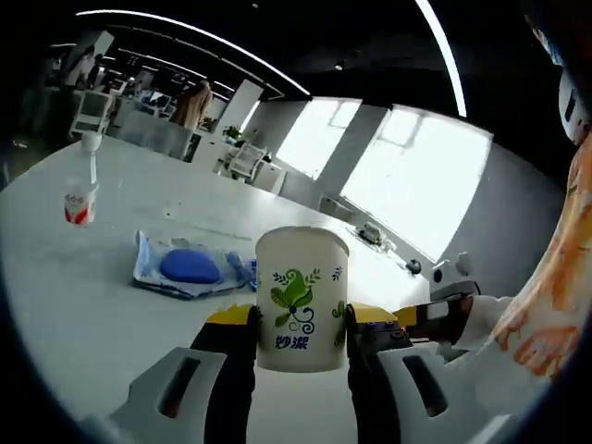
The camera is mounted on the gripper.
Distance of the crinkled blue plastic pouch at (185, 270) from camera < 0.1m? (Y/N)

N

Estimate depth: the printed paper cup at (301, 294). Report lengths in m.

0.091m

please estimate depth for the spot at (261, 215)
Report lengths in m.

0.744m

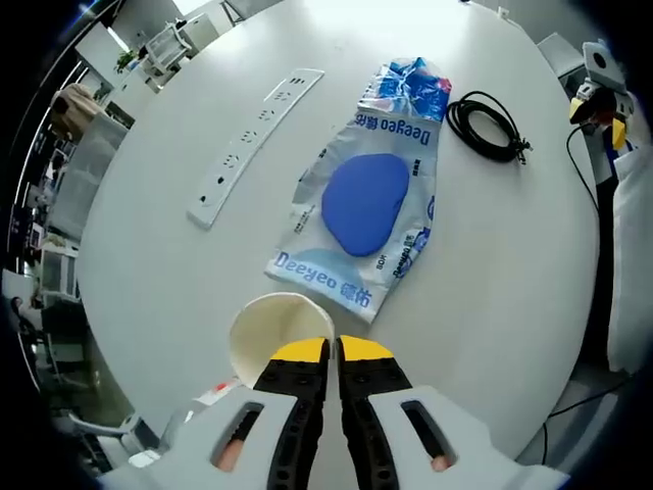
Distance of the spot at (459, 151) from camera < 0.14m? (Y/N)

N

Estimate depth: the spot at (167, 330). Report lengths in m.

0.212m

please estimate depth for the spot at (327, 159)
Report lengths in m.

0.209m

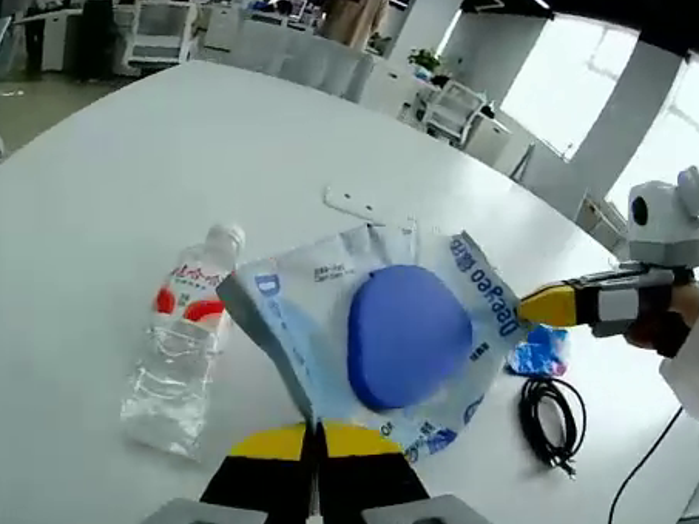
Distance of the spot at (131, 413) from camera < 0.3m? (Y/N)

Y

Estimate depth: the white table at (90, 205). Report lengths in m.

0.251m

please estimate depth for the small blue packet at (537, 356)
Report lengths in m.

0.353m

